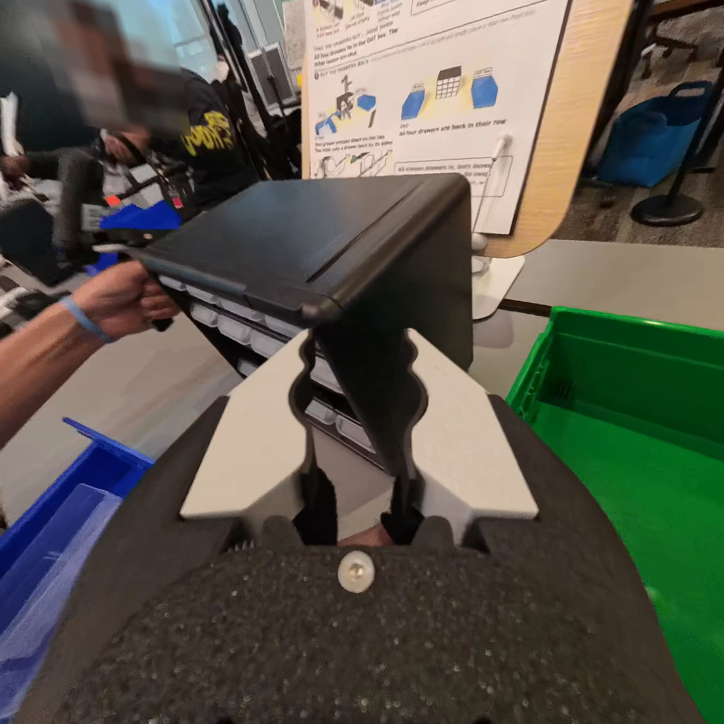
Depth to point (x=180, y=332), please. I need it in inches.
24 in
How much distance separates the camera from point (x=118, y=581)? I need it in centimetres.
5 cm
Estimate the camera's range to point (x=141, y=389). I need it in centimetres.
51 cm
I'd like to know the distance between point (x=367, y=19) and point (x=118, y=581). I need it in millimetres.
484 mm
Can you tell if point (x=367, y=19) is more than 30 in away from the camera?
no
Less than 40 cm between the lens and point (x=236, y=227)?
yes
